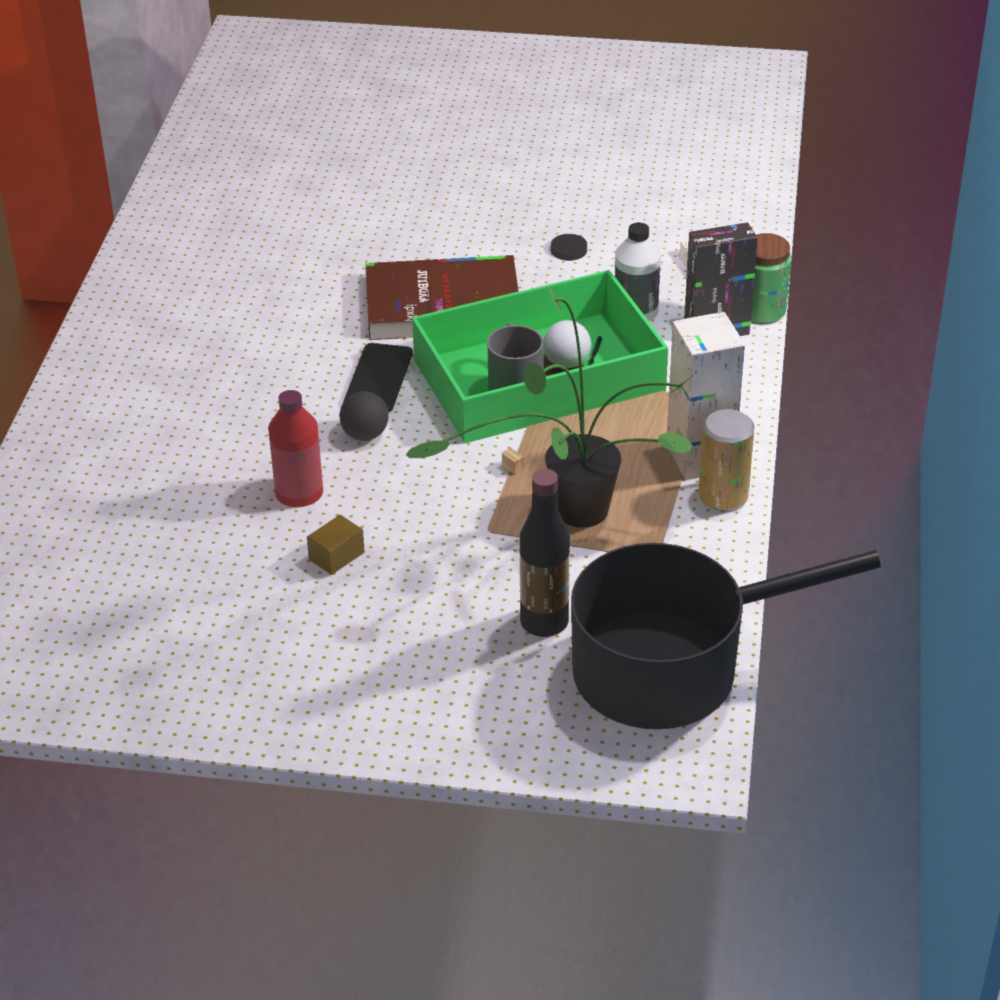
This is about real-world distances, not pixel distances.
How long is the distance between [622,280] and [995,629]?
745mm

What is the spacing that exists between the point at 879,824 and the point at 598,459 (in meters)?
1.09

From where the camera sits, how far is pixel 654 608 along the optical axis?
2.63 meters

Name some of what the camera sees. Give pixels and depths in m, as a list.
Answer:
- block (512, 461): 2.825 m
- jar (771, 278): 3.025 m

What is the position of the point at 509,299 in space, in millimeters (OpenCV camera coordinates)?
(13, -283, 3019)

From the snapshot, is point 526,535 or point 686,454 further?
point 686,454

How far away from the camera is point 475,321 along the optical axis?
3020mm

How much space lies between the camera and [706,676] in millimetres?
2455

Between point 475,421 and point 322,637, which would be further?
point 475,421

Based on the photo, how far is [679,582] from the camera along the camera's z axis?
8.507 ft

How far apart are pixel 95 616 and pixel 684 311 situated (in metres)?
0.96

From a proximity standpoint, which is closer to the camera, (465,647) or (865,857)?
(465,647)

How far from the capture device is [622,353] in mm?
3030

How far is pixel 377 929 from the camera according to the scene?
3351mm

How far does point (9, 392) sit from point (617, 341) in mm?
1776

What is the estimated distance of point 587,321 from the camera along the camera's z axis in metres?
3.09

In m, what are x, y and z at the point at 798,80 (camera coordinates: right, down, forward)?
(0.501, -0.705, 3.596)

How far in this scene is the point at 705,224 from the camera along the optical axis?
10.750 feet
